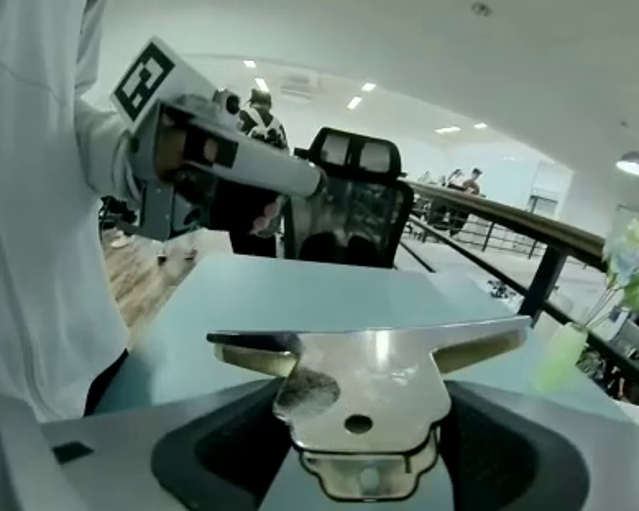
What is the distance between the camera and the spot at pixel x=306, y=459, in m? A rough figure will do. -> Depth: 0.06m.
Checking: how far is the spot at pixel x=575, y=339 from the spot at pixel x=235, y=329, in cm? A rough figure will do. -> Roughly 53cm.
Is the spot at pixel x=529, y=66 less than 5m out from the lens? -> Yes.
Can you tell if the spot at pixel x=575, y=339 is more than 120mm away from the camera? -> Yes.
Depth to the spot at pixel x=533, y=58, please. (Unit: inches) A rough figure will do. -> Looks like 71in.
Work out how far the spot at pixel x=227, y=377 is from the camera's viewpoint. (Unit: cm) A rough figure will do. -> 30cm from the camera.
